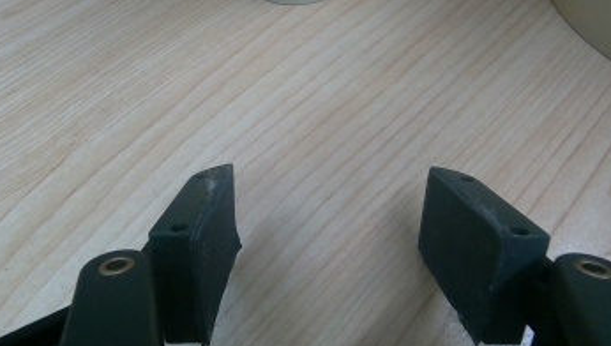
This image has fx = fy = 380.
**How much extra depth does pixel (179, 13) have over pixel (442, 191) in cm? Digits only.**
7.7

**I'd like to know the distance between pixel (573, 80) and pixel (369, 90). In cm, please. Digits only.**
6.8

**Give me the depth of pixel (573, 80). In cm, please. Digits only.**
13.2

